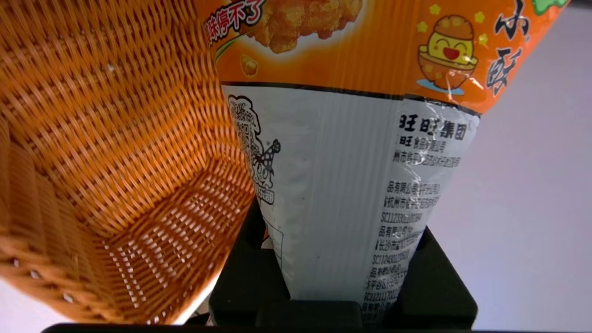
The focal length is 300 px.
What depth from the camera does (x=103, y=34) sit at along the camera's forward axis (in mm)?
182

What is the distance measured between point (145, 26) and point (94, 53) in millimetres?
39

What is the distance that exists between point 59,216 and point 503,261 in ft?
1.77

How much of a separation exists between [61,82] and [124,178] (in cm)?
8.1

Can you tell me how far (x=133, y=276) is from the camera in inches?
8.77

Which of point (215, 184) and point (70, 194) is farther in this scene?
point (215, 184)

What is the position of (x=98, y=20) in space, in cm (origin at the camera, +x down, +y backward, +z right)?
(-8.8, -17.5, -11.8)

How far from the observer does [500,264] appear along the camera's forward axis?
452mm

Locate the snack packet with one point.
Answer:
(342,185)

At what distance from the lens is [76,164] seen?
19.7 centimetres

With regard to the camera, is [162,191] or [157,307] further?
[162,191]

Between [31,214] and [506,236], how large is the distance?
536mm

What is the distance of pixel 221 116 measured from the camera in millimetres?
276

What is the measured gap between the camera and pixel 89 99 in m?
0.19

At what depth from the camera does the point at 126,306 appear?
19.4cm

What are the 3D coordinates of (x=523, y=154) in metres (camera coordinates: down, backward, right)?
(-0.020, -0.417, 0.316)

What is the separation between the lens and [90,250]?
198mm

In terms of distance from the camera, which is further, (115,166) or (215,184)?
(215,184)
